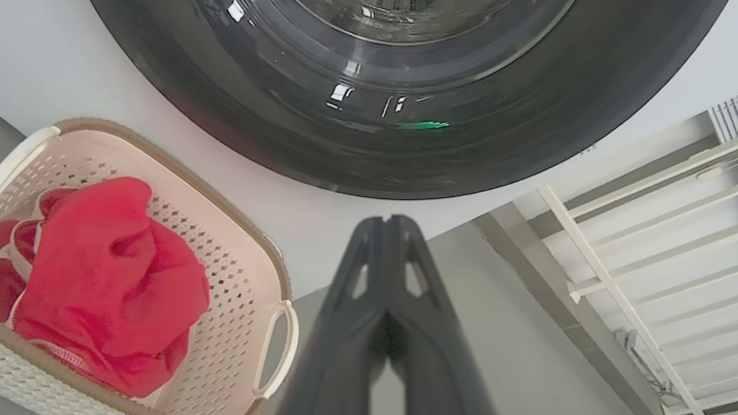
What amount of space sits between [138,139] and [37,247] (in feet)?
0.428

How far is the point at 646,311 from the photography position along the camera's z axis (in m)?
1.851

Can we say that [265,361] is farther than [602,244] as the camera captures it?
No

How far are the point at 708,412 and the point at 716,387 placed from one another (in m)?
0.158

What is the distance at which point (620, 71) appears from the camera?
0.411m

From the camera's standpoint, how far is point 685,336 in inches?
75.05

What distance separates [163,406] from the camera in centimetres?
54.3

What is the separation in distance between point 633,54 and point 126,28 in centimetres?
41.5

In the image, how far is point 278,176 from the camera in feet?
1.766

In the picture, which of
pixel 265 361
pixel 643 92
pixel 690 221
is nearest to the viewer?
pixel 643 92

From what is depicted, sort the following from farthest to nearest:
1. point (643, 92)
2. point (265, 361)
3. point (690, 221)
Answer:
1. point (690, 221)
2. point (265, 361)
3. point (643, 92)

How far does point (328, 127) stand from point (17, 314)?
297 mm

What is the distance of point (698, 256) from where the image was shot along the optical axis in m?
1.674

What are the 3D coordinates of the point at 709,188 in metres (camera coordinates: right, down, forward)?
(1.071, -0.058, 1.526)

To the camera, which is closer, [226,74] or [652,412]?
[226,74]

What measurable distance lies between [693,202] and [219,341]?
155.6 centimetres

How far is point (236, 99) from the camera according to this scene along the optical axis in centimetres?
45.9

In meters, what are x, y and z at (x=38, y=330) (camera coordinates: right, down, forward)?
(-0.255, 0.095, 0.395)

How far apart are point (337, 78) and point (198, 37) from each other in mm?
128

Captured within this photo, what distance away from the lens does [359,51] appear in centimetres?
47.6

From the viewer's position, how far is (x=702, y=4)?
0.356 m

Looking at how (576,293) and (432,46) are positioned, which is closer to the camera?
(432,46)

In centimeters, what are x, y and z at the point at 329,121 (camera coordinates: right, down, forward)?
(-3.7, -8.2, 48.1)
